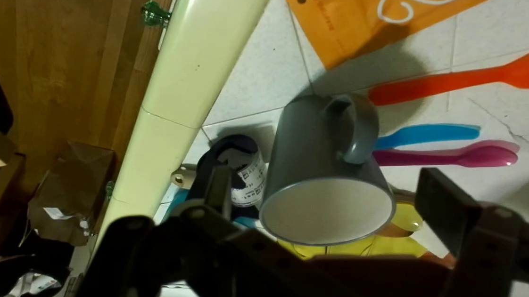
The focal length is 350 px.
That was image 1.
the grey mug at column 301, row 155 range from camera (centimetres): 24.1
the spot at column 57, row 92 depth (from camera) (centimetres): 148.0
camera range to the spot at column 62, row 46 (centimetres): 130.7
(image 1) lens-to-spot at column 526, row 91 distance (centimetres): 29.6
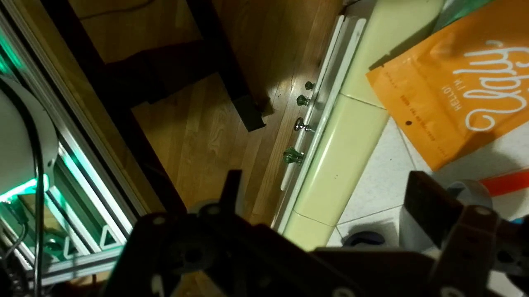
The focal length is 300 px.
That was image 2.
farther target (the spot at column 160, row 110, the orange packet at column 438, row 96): spot at column 160, row 110
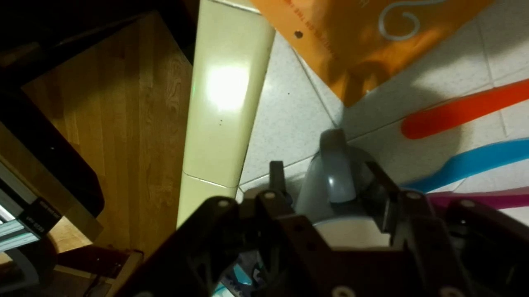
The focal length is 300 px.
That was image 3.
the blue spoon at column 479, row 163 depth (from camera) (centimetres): 24.2
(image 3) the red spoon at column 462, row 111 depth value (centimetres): 22.1
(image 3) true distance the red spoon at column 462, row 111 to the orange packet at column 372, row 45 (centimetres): 8.7
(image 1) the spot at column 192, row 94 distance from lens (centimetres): 28.7
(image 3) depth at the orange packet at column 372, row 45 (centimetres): 20.0
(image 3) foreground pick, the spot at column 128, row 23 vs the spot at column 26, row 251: spot at column 26, row 251
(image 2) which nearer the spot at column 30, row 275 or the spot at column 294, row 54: spot at column 30, row 275
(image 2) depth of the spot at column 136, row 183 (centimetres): 45.5
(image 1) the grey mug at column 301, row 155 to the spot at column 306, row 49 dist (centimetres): 8.3
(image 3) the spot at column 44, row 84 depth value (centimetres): 132.5
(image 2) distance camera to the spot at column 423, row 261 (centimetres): 9.1
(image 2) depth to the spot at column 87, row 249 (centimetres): 46.7
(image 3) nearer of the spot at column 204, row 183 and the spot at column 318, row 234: spot at column 318, row 234
